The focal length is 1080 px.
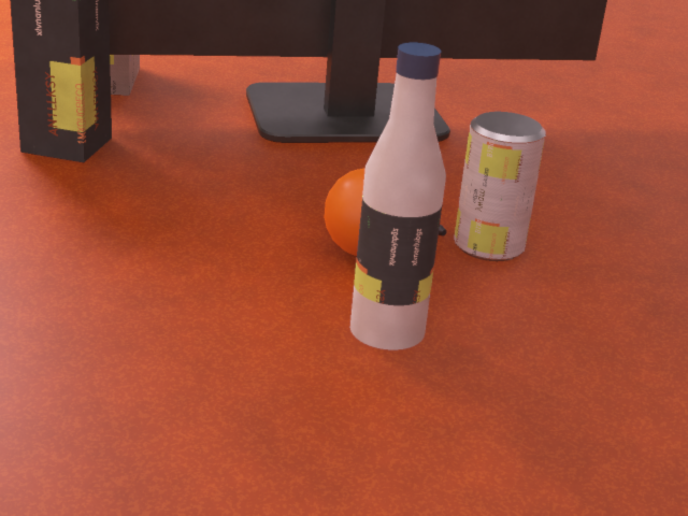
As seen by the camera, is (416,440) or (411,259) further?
(411,259)

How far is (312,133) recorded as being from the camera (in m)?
1.187

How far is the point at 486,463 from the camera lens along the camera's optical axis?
0.726 meters

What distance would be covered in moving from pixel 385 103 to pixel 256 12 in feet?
0.644

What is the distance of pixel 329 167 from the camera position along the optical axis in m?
1.137

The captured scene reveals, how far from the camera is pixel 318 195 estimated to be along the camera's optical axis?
42.30 inches

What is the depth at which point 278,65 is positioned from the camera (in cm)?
141.3

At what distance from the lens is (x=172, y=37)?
1184mm

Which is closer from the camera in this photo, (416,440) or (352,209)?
(416,440)

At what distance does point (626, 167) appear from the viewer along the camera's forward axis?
3.938ft

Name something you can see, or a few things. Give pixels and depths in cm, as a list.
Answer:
- monitor (350, 48): 120.3 cm
- bottle (401, 211): 78.2 cm
- can (499, 185): 94.0 cm

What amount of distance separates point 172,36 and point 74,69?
163mm

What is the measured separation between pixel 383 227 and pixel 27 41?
46.2 cm

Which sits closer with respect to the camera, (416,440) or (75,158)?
(416,440)

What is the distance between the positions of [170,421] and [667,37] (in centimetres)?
120.8

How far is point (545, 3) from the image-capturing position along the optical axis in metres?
1.251

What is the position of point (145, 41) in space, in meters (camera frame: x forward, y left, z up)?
(1.180, 0.216, 0.236)

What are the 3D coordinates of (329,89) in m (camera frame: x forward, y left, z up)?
(1.221, 0.016, 0.190)
